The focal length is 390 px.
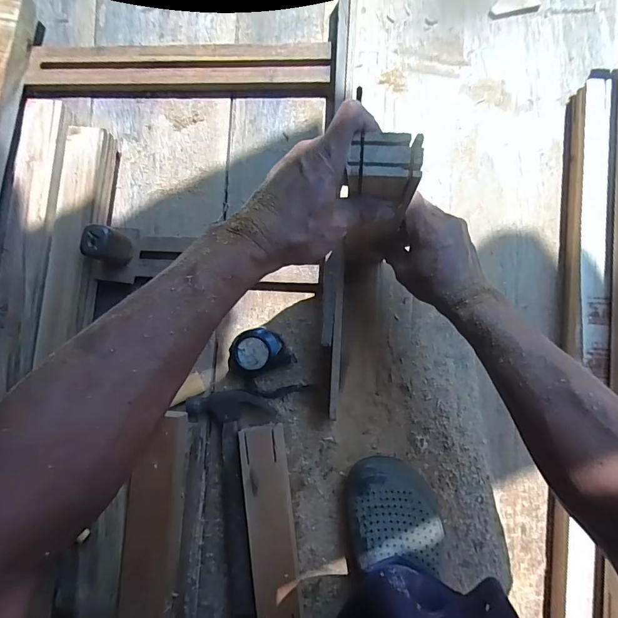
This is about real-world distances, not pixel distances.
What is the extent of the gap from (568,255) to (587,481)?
31.7 centimetres

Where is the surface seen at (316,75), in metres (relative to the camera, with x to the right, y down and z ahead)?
(0.010, -0.322, 0.543)

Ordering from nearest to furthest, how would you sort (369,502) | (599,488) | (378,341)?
(599,488)
(369,502)
(378,341)

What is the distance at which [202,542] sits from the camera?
0.515m

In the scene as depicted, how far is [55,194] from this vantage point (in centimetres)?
51.7

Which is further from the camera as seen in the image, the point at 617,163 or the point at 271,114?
the point at 271,114

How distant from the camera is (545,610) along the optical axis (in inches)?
18.34

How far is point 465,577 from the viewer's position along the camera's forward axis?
480 millimetres

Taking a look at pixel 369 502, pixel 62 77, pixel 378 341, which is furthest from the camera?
pixel 62 77

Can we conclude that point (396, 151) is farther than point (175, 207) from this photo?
No

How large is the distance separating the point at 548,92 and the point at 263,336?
502mm

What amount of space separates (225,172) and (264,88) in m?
0.131

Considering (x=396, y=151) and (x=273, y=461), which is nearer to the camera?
(x=396, y=151)

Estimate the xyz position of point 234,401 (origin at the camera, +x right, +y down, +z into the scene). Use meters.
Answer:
(-0.096, 0.120, 0.511)

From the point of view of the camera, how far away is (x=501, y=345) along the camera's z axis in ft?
1.126

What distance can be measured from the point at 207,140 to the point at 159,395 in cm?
43.8

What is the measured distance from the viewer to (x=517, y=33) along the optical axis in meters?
0.541

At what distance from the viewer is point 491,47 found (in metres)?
0.541

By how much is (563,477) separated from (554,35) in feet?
1.885

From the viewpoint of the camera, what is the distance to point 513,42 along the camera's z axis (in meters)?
0.540

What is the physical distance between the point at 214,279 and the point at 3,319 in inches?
16.57

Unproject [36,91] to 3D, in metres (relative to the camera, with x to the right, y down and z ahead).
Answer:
(-0.395, -0.316, 0.571)

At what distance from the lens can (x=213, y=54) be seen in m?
0.551
